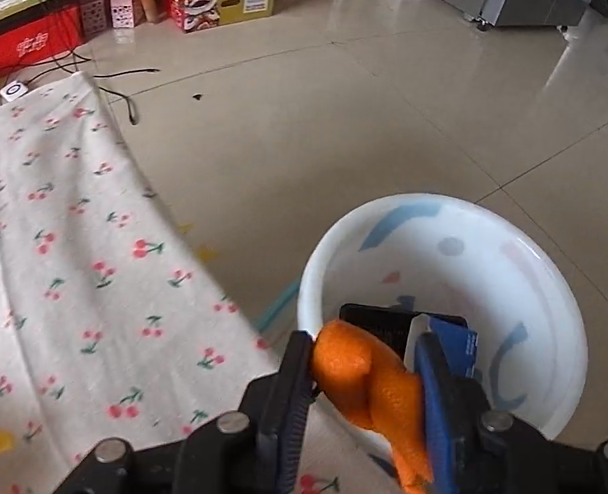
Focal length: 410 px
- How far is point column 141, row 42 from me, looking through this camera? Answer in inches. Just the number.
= 36.2
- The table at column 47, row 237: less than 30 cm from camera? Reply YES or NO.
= YES
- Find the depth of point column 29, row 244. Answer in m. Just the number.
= 0.204
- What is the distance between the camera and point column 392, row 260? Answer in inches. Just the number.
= 12.5
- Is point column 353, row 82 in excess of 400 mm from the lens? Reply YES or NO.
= YES
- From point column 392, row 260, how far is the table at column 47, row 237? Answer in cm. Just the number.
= 24.8
